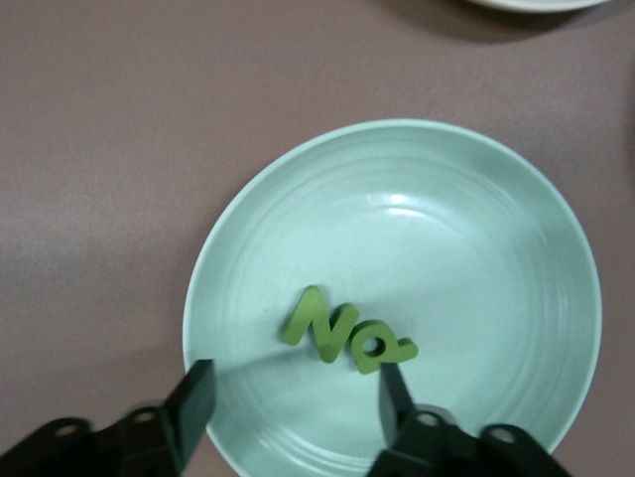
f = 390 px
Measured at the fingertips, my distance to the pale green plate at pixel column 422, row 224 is 3.9 in.
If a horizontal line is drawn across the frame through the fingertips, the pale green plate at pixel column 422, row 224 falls above it.
